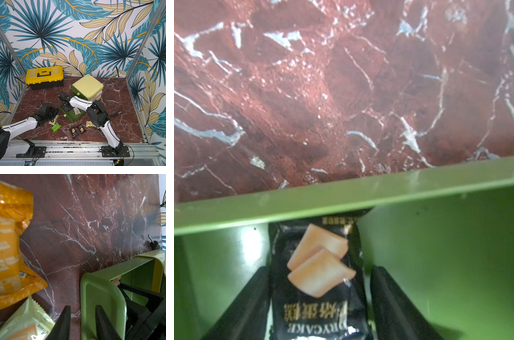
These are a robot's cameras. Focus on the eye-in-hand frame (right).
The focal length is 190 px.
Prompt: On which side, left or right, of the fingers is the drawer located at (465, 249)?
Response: right

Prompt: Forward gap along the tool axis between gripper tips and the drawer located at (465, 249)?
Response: approximately 0.012 m

